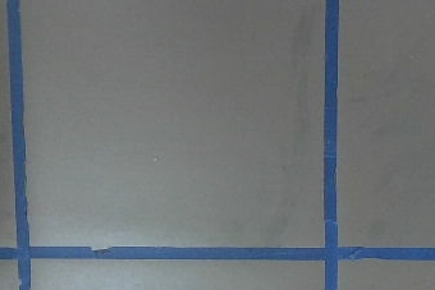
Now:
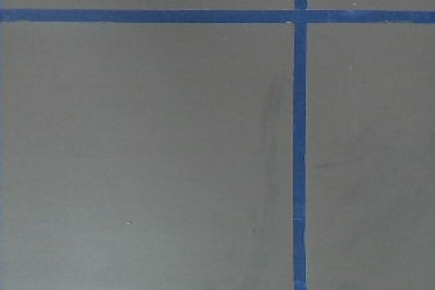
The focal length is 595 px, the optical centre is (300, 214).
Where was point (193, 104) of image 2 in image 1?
[220, 34]
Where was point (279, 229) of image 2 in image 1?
[310, 166]
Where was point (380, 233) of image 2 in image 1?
[415, 170]
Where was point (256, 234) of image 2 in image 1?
[286, 171]
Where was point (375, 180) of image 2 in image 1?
[410, 115]
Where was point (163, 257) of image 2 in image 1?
[191, 194]
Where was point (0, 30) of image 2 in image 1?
out of view
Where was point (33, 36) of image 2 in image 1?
out of view
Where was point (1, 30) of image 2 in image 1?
out of view
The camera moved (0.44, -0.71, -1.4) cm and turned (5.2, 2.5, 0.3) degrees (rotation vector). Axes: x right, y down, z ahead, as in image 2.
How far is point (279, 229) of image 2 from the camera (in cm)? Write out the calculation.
Same point in image 1: (310, 166)
Lens distortion: small
Corrected for the turn = (310, 166) rotated by (-5.2, -2.5, -0.3) degrees = (284, 220)
Parallax in y = 220 − 229 = -9 px, too small to triangulate
Depth by eye ≈ 48.1 cm
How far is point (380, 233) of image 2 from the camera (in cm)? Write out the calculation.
Same point in image 1: (415, 170)
Lens distortion: small
Corrected for the turn = (415, 170) rotated by (-5.2, -2.5, -0.3) degrees = (388, 224)
Parallax in y = 224 − 233 = -9 px, too small to triangulate
Depth by eye ≈ 48.3 cm
